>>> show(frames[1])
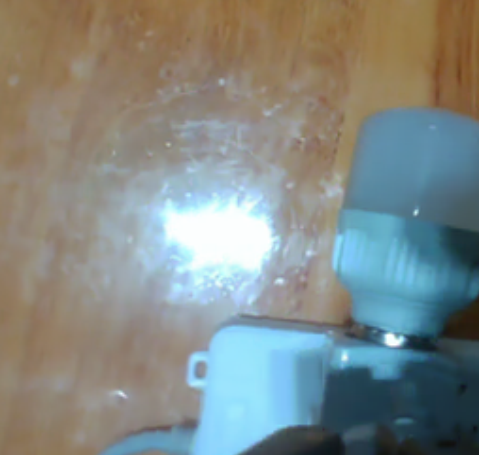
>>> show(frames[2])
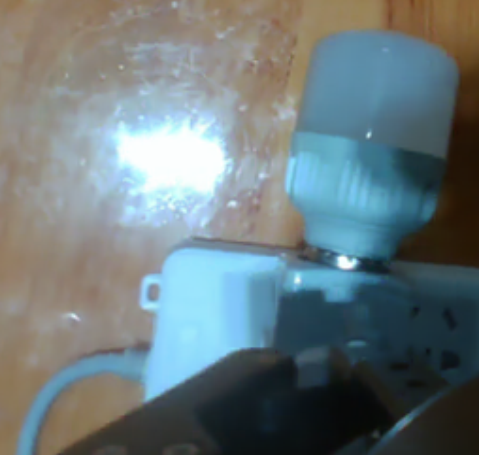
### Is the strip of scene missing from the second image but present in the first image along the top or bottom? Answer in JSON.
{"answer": "top"}

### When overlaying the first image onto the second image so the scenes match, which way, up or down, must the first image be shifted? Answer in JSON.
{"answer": "up"}

